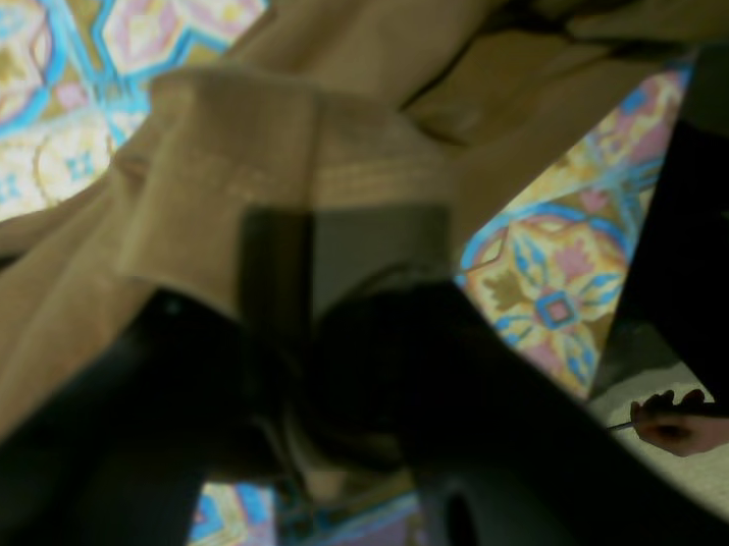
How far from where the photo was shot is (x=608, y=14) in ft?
0.71

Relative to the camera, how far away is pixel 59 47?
0.20 metres

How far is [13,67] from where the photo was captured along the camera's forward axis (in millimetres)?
195

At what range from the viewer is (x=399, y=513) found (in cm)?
21.3

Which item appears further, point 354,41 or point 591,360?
point 591,360

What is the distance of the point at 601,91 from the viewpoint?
219mm

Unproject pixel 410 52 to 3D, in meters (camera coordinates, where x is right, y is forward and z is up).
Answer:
(0.016, 0.195, 0.078)

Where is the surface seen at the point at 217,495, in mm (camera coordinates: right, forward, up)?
(-54, 201, -81)

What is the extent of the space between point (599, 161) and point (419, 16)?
9.5 centimetres

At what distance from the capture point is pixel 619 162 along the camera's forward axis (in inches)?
9.23

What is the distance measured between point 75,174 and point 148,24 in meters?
0.07

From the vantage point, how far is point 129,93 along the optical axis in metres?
0.20

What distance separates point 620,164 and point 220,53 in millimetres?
168

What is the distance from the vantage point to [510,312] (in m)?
0.23

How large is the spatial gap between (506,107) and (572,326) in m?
0.09

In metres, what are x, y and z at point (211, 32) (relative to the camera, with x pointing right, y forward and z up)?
(-0.060, 0.210, 0.095)

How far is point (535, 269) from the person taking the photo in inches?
8.98

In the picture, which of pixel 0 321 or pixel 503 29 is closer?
pixel 0 321

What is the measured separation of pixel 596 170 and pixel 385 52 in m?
0.10

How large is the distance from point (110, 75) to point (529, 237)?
0.578ft
